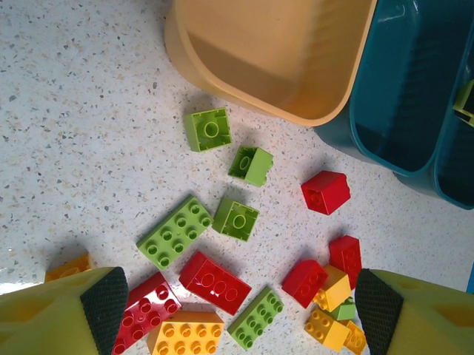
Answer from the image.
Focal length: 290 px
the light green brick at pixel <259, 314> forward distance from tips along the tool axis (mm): 137
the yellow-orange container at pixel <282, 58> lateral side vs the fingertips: right
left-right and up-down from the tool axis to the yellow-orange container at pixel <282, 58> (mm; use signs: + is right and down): 39, -48
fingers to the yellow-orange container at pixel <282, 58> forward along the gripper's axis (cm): 24.1
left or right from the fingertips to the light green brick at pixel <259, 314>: right
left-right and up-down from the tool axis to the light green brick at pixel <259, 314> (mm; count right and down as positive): 20, 194
